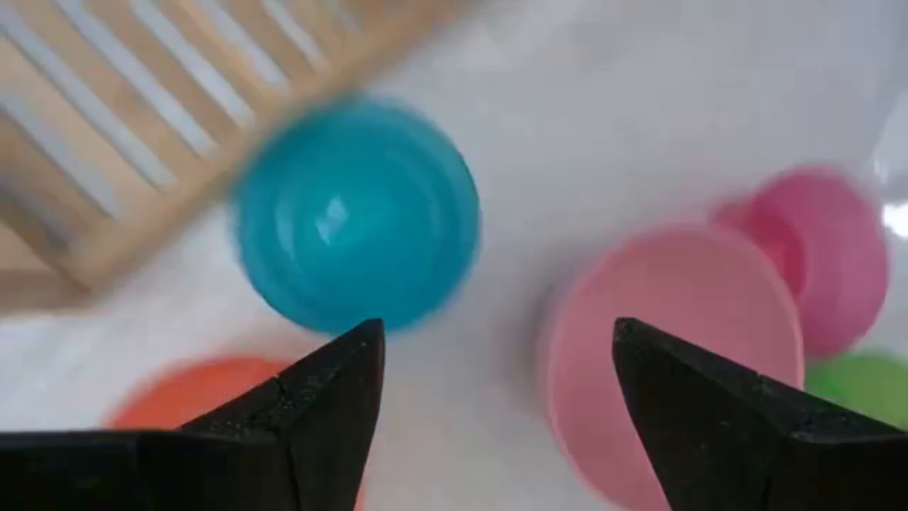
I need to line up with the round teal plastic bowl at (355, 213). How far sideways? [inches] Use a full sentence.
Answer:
Measured sideways from the fingers, the position of the round teal plastic bowl at (355, 213) is 2.8 inches left.
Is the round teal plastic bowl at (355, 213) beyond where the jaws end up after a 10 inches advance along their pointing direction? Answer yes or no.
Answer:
No
